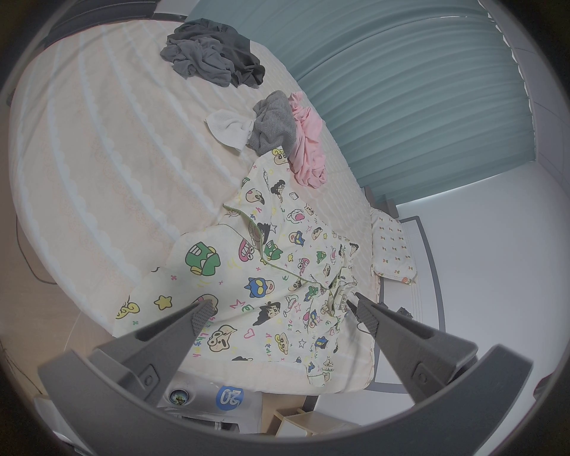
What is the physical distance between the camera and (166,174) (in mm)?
197

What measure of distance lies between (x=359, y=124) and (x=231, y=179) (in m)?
1.479

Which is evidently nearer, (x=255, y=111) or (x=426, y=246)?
(x=255, y=111)

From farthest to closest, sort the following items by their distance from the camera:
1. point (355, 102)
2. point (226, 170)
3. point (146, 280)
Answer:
1. point (355, 102)
2. point (226, 170)
3. point (146, 280)

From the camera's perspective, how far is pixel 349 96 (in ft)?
3.363

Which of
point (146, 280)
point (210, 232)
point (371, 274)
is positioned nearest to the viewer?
point (146, 280)

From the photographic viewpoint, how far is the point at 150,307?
0.468ft

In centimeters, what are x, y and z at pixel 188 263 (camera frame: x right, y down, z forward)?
(-13.6, 5.0, 19.5)

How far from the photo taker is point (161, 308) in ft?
0.499

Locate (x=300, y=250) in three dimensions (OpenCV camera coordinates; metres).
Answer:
(0.042, 0.055, 0.385)

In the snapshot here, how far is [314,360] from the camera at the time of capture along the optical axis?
1.077 feet

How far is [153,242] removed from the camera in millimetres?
167

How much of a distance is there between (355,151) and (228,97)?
142.1cm

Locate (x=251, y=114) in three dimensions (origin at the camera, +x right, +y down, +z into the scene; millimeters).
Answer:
(-98, -336, 387)

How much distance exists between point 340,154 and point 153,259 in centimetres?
129.0

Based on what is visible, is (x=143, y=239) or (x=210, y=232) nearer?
(x=143, y=239)

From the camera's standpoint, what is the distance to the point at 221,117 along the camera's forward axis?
0.274 m

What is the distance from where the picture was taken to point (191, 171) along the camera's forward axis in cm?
22.9

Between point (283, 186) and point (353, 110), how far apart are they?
1.365 meters

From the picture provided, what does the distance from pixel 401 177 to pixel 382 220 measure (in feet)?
2.154

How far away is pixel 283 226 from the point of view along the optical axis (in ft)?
1.177

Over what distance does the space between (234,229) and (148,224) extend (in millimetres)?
136

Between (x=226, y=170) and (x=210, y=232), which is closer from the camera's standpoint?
(x=210, y=232)
